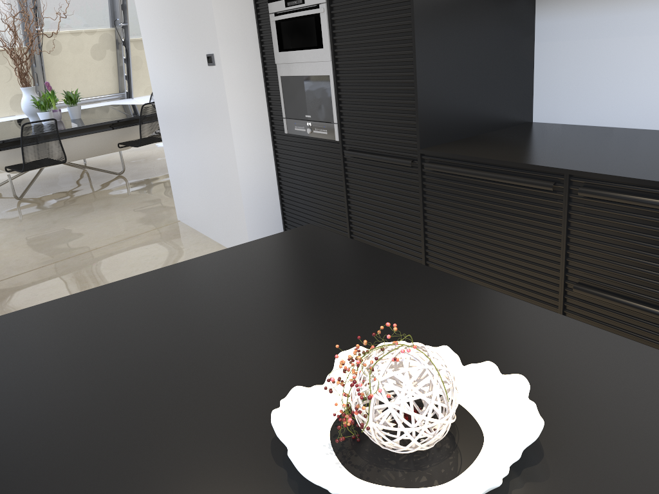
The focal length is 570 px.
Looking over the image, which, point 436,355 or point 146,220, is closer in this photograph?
point 436,355

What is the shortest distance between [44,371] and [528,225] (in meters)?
1.80

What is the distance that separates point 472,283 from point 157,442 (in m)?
0.70

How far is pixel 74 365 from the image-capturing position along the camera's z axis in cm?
104

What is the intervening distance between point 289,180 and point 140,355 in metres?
2.77

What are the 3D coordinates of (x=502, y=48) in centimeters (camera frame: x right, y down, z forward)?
(84, -97, 278)

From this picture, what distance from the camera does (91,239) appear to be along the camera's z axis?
477cm

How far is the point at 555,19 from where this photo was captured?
2780 mm

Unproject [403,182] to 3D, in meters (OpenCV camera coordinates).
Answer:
(0.37, -0.31, 2.80)

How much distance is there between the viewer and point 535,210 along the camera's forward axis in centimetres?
220

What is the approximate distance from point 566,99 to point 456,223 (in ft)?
3.02

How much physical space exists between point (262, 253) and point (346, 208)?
70.4 inches

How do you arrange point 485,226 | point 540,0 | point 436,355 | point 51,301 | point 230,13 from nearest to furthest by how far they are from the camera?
1. point 436,355
2. point 51,301
3. point 485,226
4. point 540,0
5. point 230,13

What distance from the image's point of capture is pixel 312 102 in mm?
3253

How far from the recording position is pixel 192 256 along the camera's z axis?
4.11 m

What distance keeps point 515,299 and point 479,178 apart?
1.35 metres

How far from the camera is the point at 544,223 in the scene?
218cm

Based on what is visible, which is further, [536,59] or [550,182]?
[536,59]

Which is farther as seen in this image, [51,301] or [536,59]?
[536,59]

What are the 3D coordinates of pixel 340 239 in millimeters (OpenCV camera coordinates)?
(29, -20, 1553)

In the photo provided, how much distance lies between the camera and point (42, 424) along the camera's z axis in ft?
2.88

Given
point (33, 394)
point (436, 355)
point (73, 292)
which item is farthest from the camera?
point (73, 292)

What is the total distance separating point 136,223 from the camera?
201 inches
